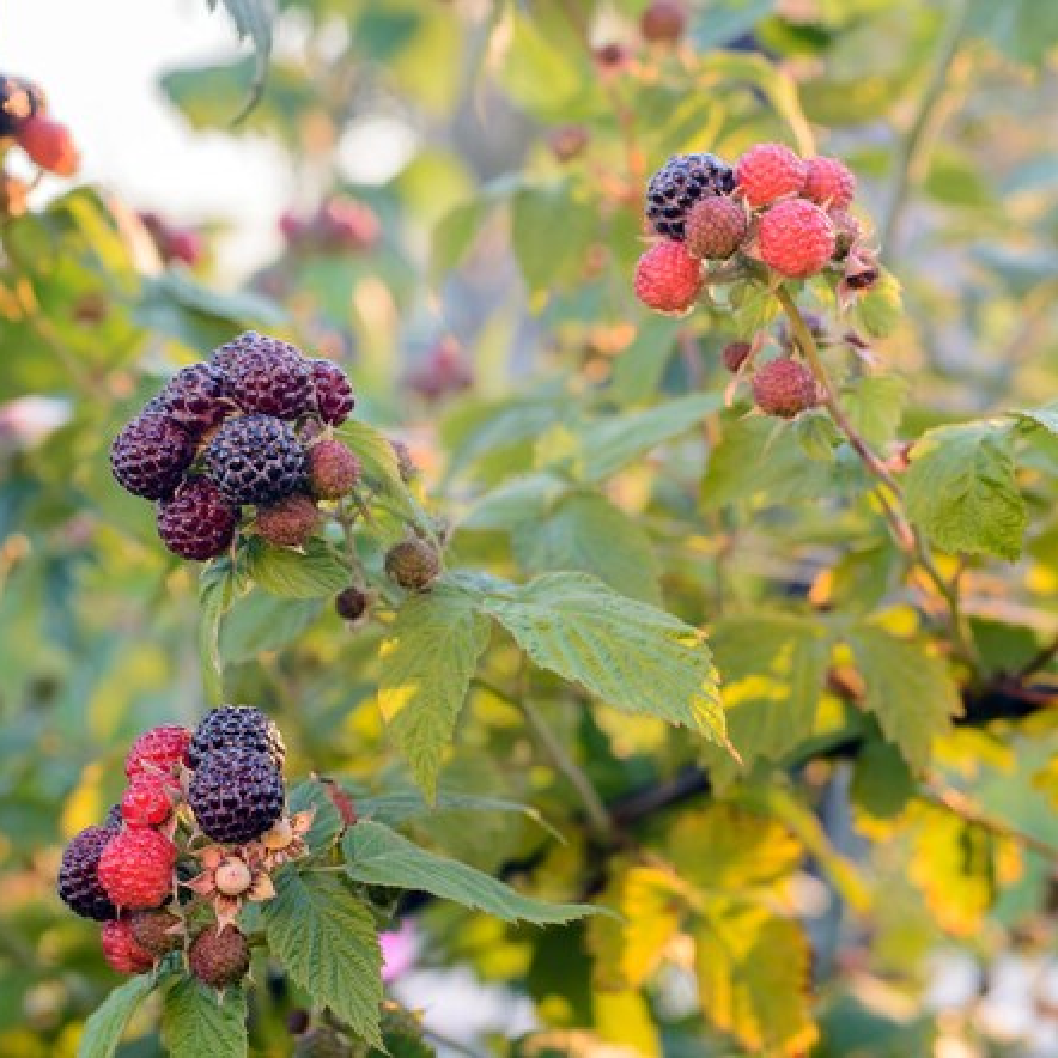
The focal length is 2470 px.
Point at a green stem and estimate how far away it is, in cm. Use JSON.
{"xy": [886, 484], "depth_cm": 38.6}
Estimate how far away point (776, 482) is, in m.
0.404
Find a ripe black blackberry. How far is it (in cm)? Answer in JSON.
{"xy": [257, 460], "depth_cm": 33.2}
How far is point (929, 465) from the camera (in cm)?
36.9
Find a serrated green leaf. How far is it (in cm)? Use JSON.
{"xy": [441, 877], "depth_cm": 33.6}
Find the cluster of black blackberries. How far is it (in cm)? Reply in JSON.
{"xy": [240, 446], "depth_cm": 33.3}
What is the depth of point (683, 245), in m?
0.357
